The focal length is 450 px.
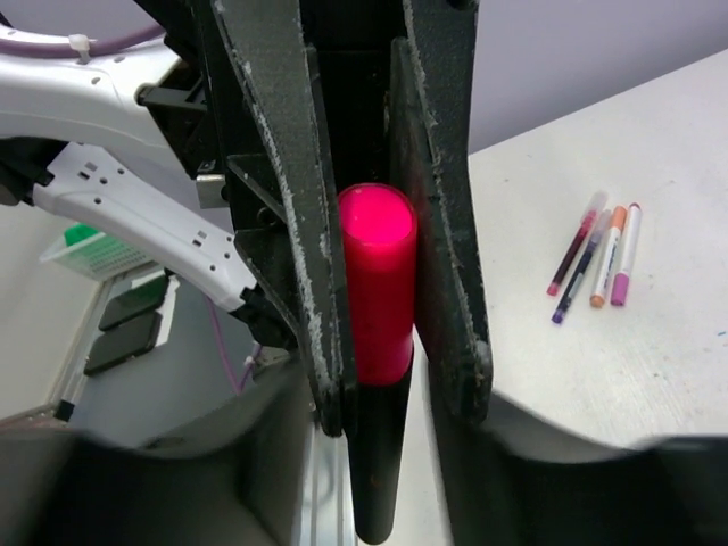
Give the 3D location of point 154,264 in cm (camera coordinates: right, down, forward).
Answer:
(-42.5, -3.0, 86.5)

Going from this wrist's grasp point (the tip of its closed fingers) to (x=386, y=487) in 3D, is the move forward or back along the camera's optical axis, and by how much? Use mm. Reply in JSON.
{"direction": "back", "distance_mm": 34}

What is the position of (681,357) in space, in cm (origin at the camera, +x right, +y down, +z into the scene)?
(26.2, 6.6, 37.5)

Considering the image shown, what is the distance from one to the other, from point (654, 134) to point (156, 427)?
736 millimetres

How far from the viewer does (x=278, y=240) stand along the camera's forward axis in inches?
4.75

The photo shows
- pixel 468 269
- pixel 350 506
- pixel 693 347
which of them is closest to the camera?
pixel 468 269

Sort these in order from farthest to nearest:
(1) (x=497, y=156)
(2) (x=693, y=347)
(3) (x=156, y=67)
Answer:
(1) (x=497, y=156) > (2) (x=693, y=347) > (3) (x=156, y=67)

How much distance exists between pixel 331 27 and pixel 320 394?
0.087 meters

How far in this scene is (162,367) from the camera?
26.75 inches

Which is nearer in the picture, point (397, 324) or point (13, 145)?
point (397, 324)

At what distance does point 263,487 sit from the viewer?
0.075 metres

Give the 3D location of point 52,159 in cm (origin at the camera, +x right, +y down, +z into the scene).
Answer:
(-25.8, -9.7, 35.5)

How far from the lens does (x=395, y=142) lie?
0.293 ft

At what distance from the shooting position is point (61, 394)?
0.761 metres

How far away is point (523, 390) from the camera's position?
42.0 centimetres

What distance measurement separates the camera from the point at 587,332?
0.423m

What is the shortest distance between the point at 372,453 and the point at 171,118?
20.0 centimetres

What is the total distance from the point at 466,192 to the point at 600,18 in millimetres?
620

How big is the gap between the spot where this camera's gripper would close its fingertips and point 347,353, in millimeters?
85

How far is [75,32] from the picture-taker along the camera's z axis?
56.1cm

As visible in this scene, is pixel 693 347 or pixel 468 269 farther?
pixel 693 347

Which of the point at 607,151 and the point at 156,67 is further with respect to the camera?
the point at 607,151

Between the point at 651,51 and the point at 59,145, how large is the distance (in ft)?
2.240

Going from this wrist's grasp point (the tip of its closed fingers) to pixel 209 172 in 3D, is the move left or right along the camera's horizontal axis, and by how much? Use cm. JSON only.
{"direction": "left", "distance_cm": 4.8}

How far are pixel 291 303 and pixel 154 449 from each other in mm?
41

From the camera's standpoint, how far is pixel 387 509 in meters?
0.122

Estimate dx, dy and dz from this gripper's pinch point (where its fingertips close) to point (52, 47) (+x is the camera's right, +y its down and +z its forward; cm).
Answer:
(-18.5, -15.3, 10.8)
